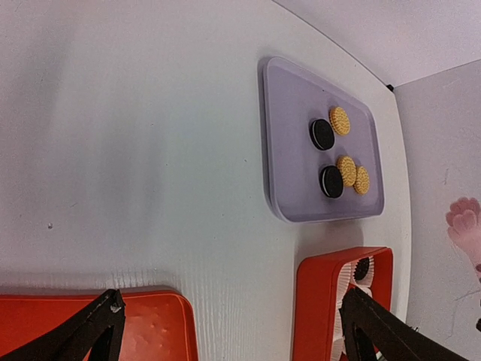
Operator: If this photo were cut into a left photo and a right photo, which one, right or left, would the golden cookie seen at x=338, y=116 mostly be missing from?
Robot: left
Operator: Moving the golden cookie the least distance sideways to touch a side border, which border, right or left, would it touch?
Robot: right
